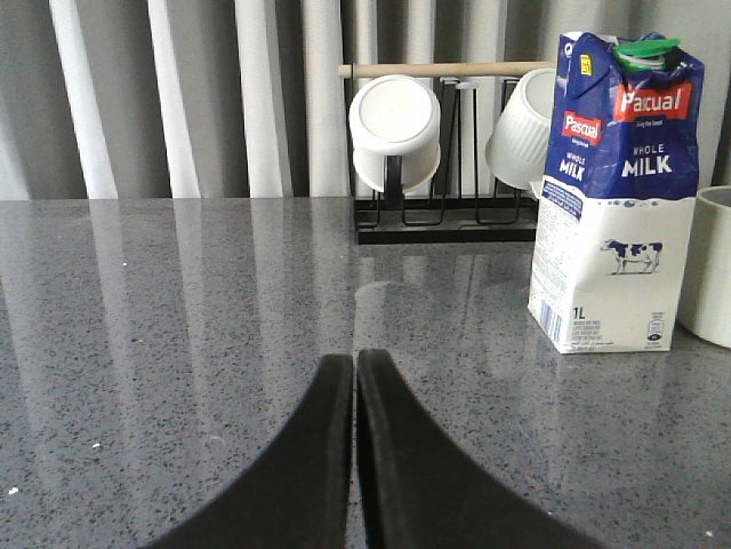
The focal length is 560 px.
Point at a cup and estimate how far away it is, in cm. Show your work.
Pixel: (704, 309)
Opposite edges: (704, 189), (704, 339)
Size in pixels = 339 - 189 = 150 px
Real size ≈ 10.6 cm
Depth = focal length × real size / size in pixels = 560 × 10.6 / 150 = 39.6 cm
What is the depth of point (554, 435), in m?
0.298
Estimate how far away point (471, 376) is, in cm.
35.0
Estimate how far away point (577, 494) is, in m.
0.260
